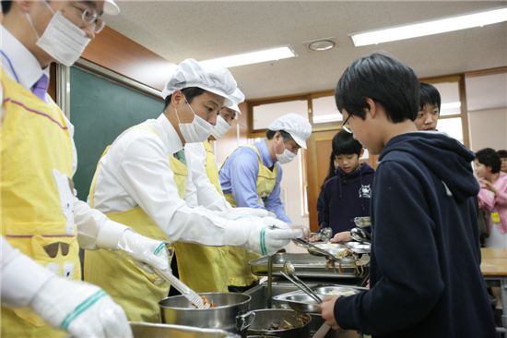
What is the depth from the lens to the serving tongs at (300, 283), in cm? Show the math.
Edges: (285, 262), (319, 303)
Physical size parallel to the image plane: about 18.9 cm
Apparent size = sqrt((319 - 285)^2 + (303 - 262)^2) = 53 px
Focal length: about 380 px
Distance from the camera = focal length * physical size / apparent size = 380 * 18.9 / 53 = 135.5 cm
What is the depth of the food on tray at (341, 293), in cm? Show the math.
Edges: (327, 293), (355, 293)
Physical size parallel to the image plane: about 11.8 cm
Apparent size = 355 - 327 = 28 px
Distance from the camera = focal length * physical size / apparent size = 380 * 11.8 / 28 = 160.1 cm
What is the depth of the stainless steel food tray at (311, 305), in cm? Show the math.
Edges: (275, 304), (367, 289)
Physical size parallel to the image plane: about 37.9 cm
Apparent size = sqrt((367 - 275)^2 + (304 - 289)^2) = 93 px
Distance from the camera = focal length * physical size / apparent size = 380 * 37.9 / 93 = 154.9 cm
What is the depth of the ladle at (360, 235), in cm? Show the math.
Edges: (350, 231), (371, 239)
Physical size parallel to the image plane: about 11.6 cm
Apparent size = sqrt((371 - 350)^2 + (239 - 231)^2) = 22 px
Distance from the camera = focal length * physical size / apparent size = 380 * 11.6 / 22 = 200.4 cm
